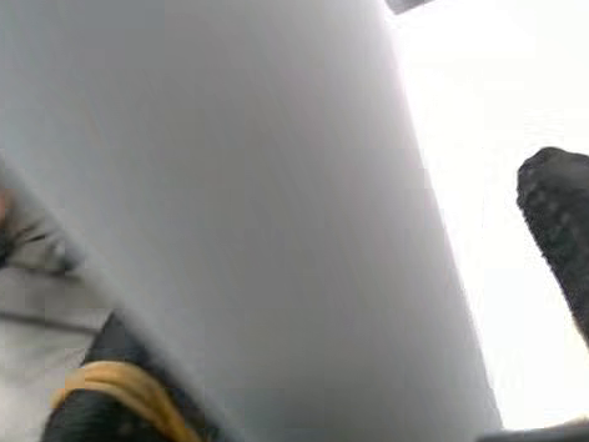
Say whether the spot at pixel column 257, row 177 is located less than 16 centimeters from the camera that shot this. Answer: Yes.
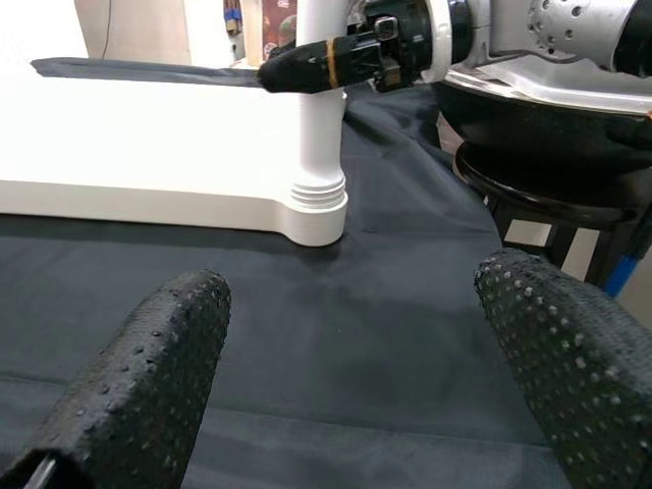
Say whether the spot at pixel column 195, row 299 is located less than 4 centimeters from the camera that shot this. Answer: No.
